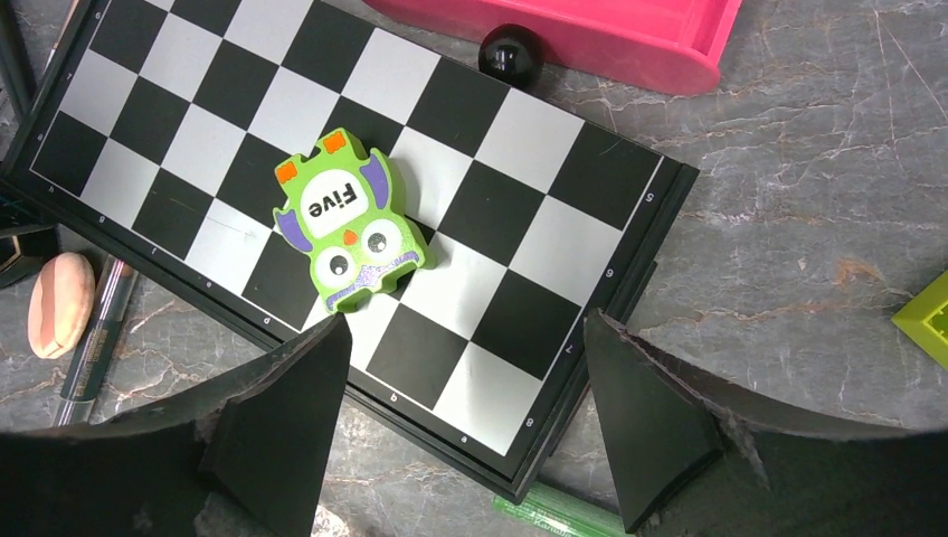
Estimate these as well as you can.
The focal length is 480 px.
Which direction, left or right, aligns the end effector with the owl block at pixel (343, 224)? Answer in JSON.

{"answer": "left"}

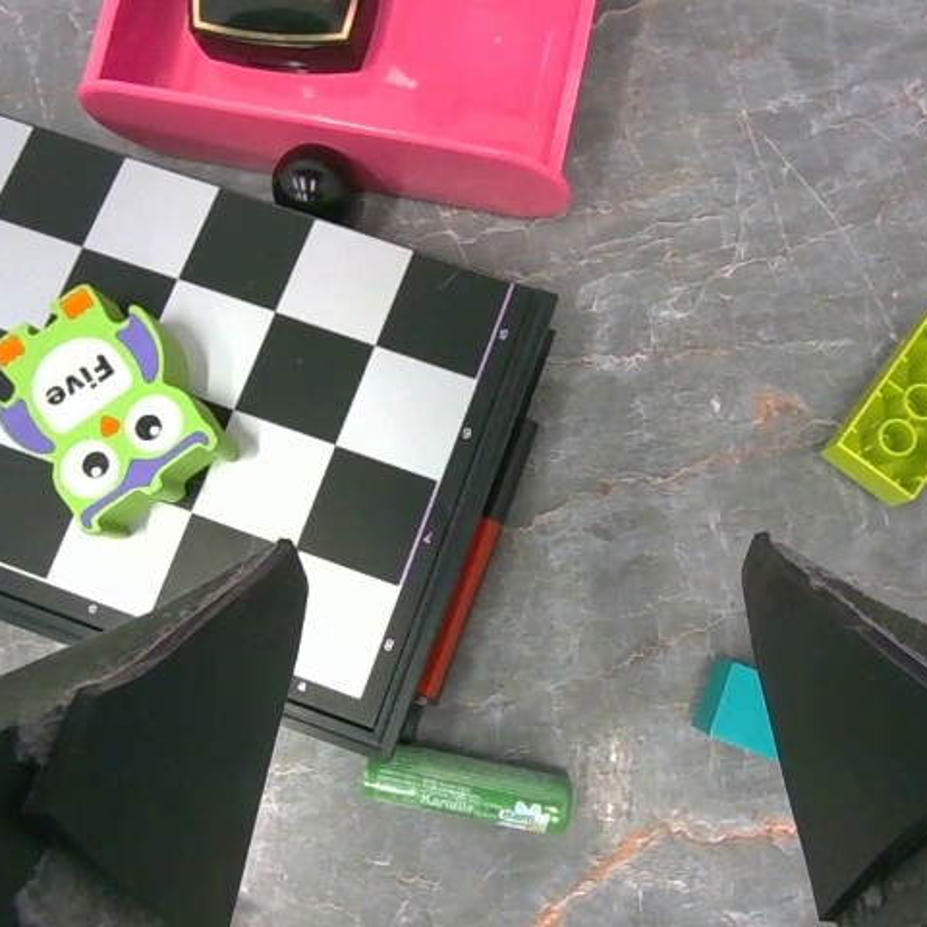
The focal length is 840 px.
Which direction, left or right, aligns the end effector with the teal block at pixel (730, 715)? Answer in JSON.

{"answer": "right"}

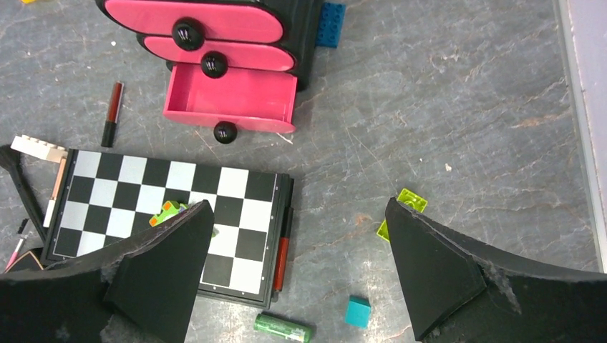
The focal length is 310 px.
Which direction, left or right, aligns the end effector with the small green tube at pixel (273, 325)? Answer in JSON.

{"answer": "left"}

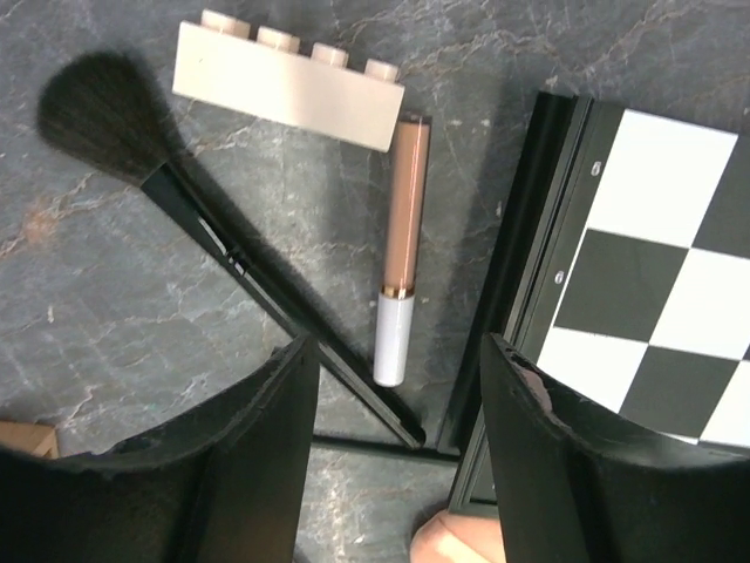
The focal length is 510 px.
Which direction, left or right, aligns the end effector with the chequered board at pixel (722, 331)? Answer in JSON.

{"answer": "right"}

